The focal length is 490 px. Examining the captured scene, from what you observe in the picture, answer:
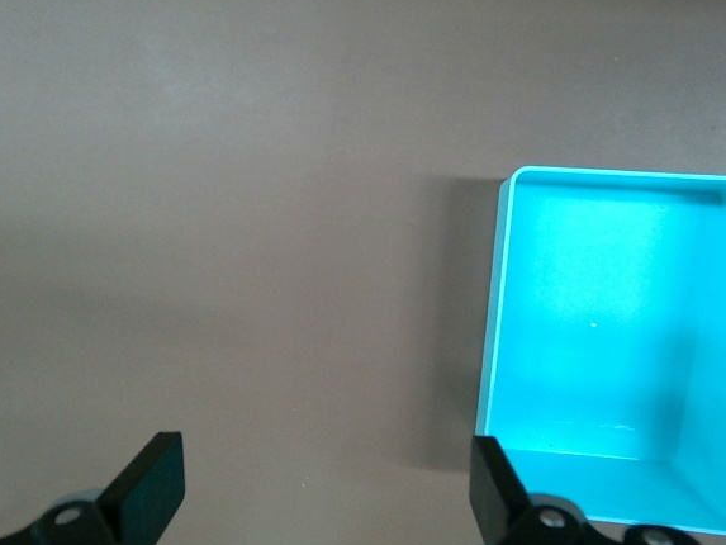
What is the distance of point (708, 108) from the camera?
0.476m

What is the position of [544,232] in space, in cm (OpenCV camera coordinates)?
(19.0, -4.2, 51.2)

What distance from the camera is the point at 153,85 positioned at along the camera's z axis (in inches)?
20.62

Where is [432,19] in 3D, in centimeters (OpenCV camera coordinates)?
(7.0, -25.4, 48.6)

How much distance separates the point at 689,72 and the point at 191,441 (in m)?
0.672

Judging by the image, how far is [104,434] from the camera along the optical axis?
0.603 m

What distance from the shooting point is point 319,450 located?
579mm

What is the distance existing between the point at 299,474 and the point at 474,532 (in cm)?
21.8

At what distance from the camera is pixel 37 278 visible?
22.65 inches

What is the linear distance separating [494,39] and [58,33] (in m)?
0.463

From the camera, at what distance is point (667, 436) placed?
0.533m

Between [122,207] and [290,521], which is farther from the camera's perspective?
[290,521]

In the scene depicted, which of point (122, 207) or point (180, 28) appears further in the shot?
point (122, 207)

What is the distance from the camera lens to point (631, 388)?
529mm

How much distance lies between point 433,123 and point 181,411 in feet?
1.443

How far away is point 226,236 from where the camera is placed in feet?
1.787

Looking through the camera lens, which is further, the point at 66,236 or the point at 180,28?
the point at 66,236

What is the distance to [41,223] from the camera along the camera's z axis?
56.3 cm

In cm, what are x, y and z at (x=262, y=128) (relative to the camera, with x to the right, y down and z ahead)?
(-10.7, -15.3, 52.1)

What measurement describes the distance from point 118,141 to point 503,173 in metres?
0.419

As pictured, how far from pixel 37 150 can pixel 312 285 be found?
347mm
